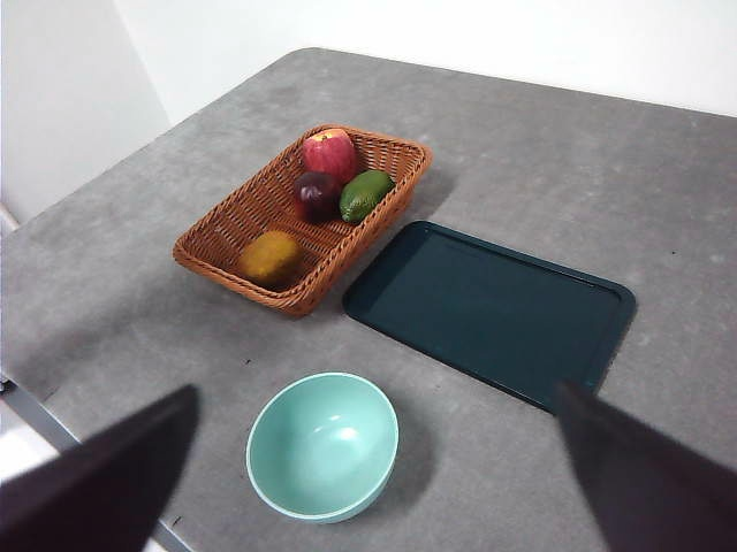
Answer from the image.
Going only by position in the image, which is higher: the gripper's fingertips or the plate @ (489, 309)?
the plate @ (489, 309)
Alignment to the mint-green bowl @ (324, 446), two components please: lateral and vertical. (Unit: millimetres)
left by 47 millimetres, then down by 232 millimetres
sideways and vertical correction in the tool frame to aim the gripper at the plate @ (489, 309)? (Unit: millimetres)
right by 114 millimetres, then down by 153 millimetres
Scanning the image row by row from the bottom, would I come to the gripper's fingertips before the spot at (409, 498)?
no
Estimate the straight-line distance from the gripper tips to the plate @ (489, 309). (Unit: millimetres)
about 422 millimetres
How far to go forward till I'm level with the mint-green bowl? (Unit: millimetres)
about 265 millimetres
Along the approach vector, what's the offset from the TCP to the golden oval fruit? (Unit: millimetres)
about 416 millimetres
